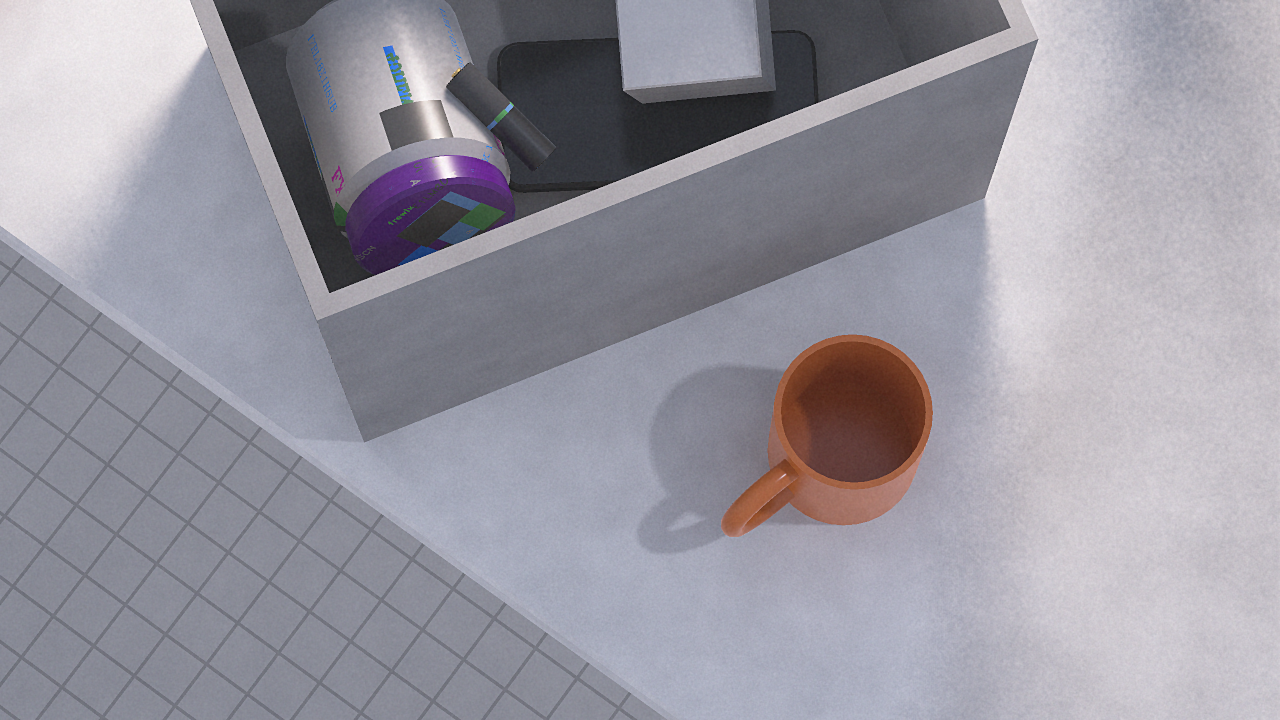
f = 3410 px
Tell me the distance from the viewpoint to the jar seen at (396, 129). Use cm. -> Looking through the camera, the jar seen at (396, 129) is about 138 cm away.
Tell me the distance from the viewpoint to the battery seen at (500, 116). Use cm. -> Looking through the camera, the battery seen at (500, 116) is about 139 cm away.
Tell me the distance from the viewpoint to the spot at (547, 143). Use cm. -> Looking through the camera, the spot at (547, 143) is about 139 cm away.
Tell me the distance from the viewpoint to the mug seen at (840, 435). Use cm. -> Looking through the camera, the mug seen at (840, 435) is about 151 cm away.
Tell me the distance from the viewpoint to the spot at (793, 41). Use cm. -> Looking through the camera, the spot at (793, 41) is about 154 cm away.
